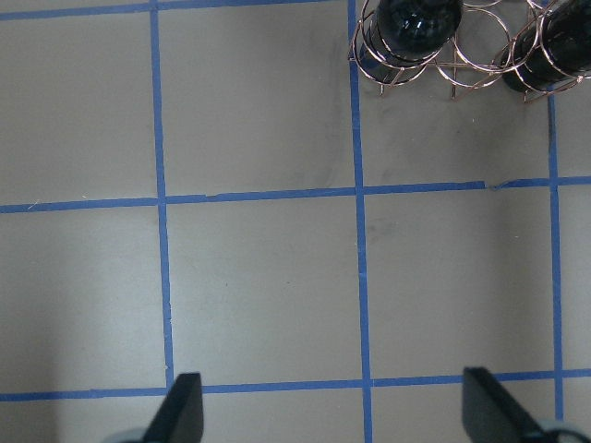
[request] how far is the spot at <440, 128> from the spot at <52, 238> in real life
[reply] The spot at <440, 128> lies at a distance from the spot at <52, 238> of about 502 mm.
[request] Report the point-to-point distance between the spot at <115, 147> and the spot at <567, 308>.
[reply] The real-world distance between the spot at <115, 147> and the spot at <567, 308> is approximately 597 mm.
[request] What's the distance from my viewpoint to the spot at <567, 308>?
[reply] The range from the camera to the spot at <567, 308> is 533 mm.
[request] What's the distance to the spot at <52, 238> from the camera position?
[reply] The spot at <52, 238> is at a depth of 538 mm.
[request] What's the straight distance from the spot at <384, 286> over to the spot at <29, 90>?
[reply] The real-world distance between the spot at <384, 286> and the spot at <29, 90> is approximately 506 mm.
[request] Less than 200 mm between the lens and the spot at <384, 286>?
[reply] nope
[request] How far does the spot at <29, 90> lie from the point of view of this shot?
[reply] The estimated depth of the spot at <29, 90> from the camera is 533 mm.
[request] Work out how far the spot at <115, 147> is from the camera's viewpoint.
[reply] From the look of it, the spot at <115, 147> is 534 mm from the camera.
